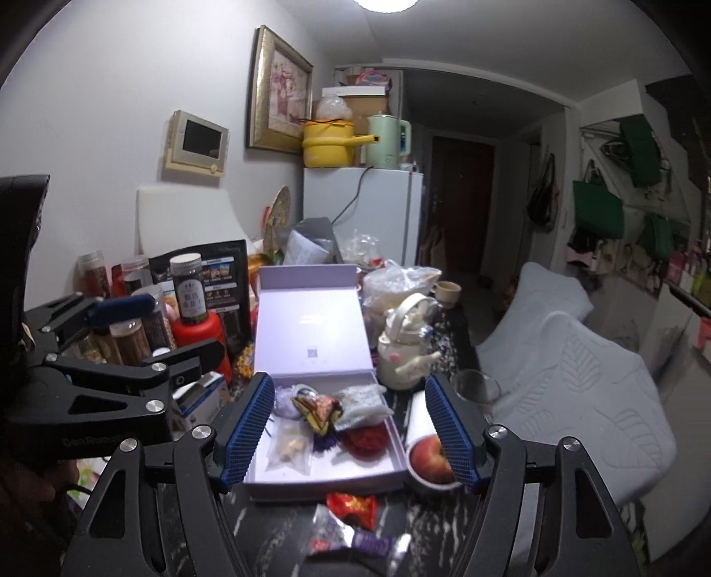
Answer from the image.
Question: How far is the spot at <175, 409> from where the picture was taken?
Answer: approximately 34.5 cm

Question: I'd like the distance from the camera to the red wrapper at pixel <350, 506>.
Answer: approximately 27.5 cm

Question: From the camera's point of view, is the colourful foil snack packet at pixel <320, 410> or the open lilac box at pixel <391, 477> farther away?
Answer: the colourful foil snack packet

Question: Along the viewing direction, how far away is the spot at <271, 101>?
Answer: approximately 76.5 cm

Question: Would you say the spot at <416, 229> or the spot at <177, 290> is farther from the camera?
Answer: the spot at <416, 229>

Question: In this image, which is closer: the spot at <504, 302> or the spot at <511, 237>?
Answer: the spot at <504, 302>

